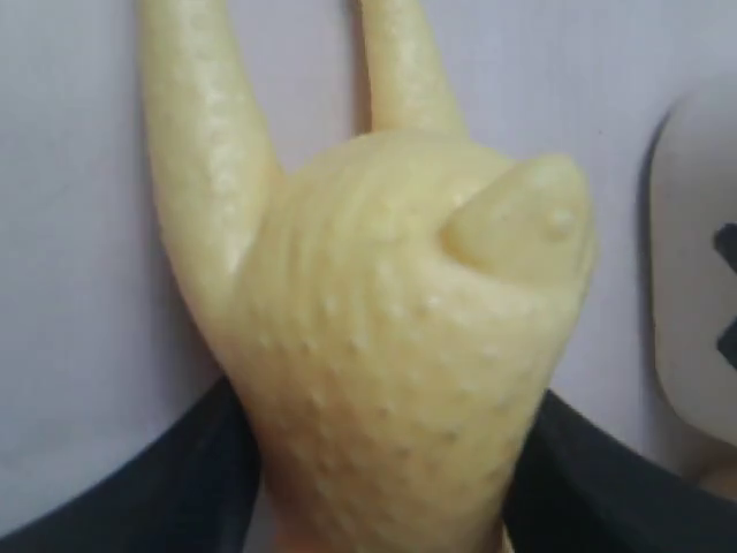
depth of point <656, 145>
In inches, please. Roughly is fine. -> Point <656, 145> sits about 9 inches away.
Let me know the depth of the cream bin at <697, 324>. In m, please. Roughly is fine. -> Approximately 0.22 metres.
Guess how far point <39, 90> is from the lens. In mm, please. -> I'd estimate 124 millimetres.
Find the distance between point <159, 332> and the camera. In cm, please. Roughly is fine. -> Around 14 centimetres.
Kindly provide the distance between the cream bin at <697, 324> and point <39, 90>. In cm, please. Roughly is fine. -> Around 23 centimetres.
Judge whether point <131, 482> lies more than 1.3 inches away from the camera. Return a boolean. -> true
